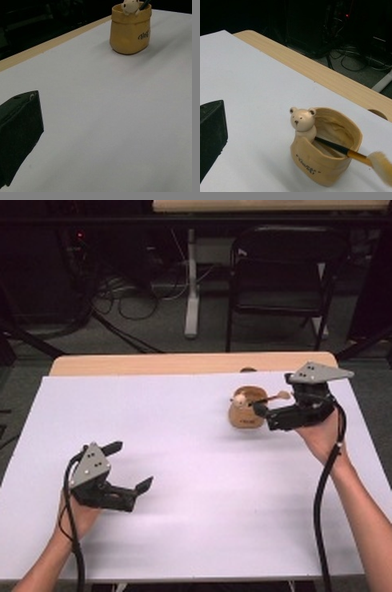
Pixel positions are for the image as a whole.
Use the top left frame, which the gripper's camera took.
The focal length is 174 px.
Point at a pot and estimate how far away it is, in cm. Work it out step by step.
Position in the image: (130, 30)
Edge pixels: (110, 27), (149, 30)
Size in the image = √((149 - 110)² + (30 - 27)²) = 39 px
True size ≈ 7.5 cm
Distance from the camera = focal length · true size / size in the image = 174 · 7.5 / 39 = 33.5 cm
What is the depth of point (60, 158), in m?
0.180
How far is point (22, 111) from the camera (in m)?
0.076
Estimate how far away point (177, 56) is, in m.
0.327
